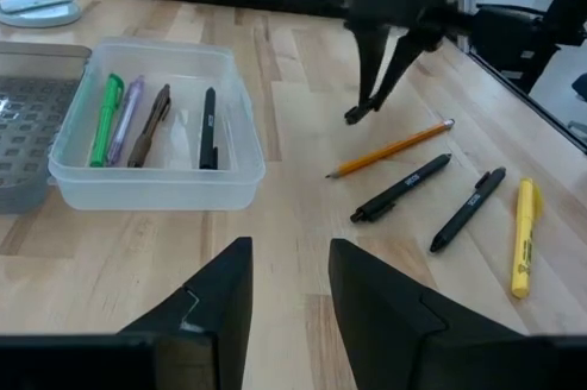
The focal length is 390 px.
1. can u tell if the black pen at pixel 493,177 is left or right of gripper
right
2. from the fingertips, is the yellow pen at pixel 530,195 under 600 millimeters away
yes
3. How much do the fingers need to go left or right to get in line with the orange pencil at pixel 353,165 (mm)?
72 millimeters right
4. Relative to where the hand is now, is the green pen at pixel 114,86 left or right?
left
